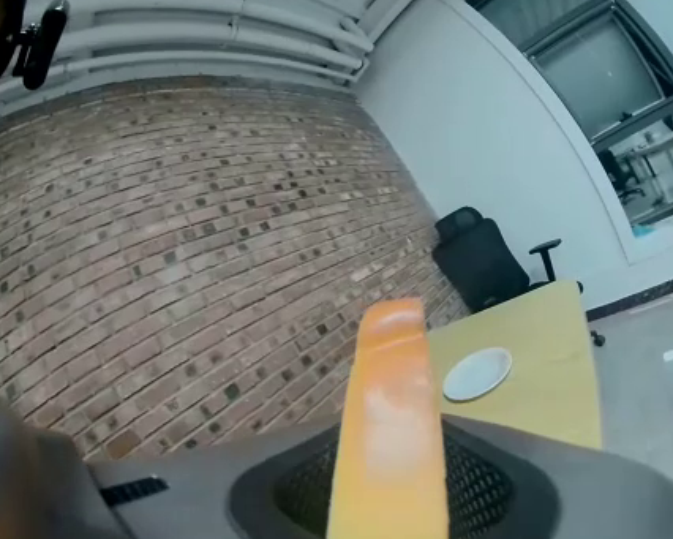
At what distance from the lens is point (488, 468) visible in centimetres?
5.0

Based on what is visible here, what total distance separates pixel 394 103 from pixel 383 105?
111 mm

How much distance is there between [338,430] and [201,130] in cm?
137.7

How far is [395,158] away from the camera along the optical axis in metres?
1.812

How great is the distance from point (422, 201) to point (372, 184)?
19.49 inches

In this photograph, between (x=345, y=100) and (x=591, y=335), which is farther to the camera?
(x=345, y=100)

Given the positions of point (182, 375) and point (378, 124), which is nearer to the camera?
point (182, 375)

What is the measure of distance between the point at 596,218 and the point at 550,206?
309mm

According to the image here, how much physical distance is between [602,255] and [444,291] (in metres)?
1.107

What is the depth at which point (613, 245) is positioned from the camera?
86.8cm

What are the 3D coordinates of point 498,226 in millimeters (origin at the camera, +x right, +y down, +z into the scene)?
(1121, -339, 1442)

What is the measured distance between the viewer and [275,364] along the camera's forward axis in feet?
2.580

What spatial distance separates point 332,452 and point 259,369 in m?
0.769

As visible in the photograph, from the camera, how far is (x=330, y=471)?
74mm

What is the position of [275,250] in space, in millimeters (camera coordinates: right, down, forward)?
(-244, -77, 982)

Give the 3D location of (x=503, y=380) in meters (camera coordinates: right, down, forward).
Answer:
(0.282, 0.189, 0.317)

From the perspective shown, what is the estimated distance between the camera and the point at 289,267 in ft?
3.205

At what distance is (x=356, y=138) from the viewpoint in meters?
1.654

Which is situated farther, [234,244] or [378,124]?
[378,124]

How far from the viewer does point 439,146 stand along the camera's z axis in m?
1.585

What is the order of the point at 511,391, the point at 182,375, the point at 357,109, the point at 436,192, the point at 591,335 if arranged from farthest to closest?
the point at 357,109 → the point at 436,192 → the point at 591,335 → the point at 182,375 → the point at 511,391

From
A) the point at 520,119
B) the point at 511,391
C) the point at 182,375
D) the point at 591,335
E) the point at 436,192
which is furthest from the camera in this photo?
the point at 436,192

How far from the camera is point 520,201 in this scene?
127.8cm
